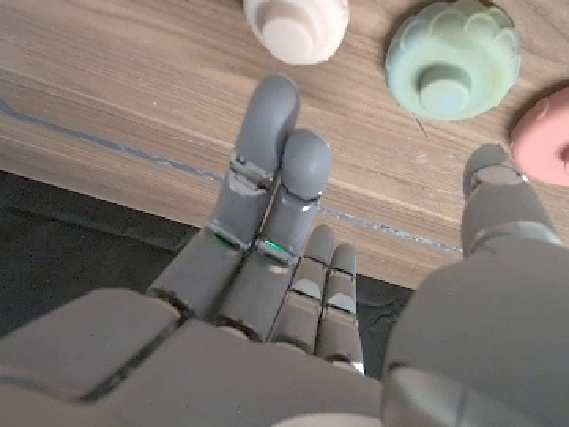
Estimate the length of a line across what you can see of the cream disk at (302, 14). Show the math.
Actual span ≈ 4.9 cm
Edge pixels: (245, 14), (349, 14)
Span in the image = 349 - 245 = 104 px
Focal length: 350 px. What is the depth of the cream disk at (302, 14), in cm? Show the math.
Distance = focal length × actual span / span in the image = 350 × 4.9 / 104 = 16.5 cm
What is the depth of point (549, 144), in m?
0.202
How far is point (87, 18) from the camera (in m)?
0.217
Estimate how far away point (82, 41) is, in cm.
23.9
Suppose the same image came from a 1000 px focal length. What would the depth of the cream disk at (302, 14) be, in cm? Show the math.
Distance = focal length × actual span / span in the image = 1000 × 4.9 / 104 = 47.1 cm
